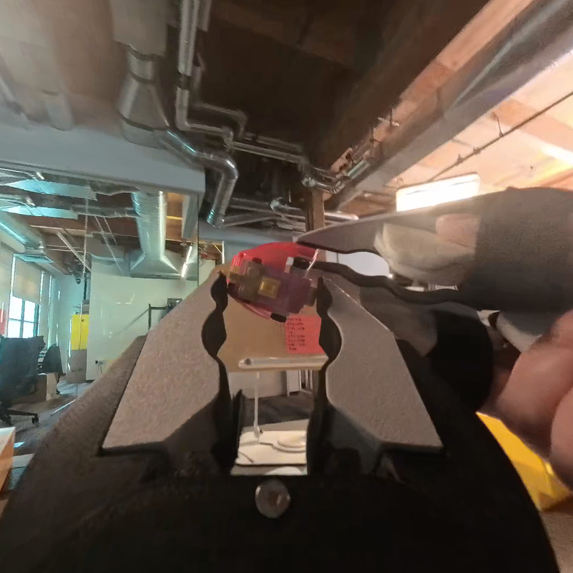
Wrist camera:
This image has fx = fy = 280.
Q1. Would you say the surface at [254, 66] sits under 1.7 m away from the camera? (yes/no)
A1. No.

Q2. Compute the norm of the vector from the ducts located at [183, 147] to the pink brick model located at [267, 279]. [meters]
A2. 3.1 m.

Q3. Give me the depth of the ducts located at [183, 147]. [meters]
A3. 2.8 m.

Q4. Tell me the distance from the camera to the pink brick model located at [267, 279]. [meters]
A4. 0.1 m.

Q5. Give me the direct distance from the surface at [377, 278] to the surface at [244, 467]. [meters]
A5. 0.4 m.

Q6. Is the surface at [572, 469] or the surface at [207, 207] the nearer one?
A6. The surface at [572, 469].

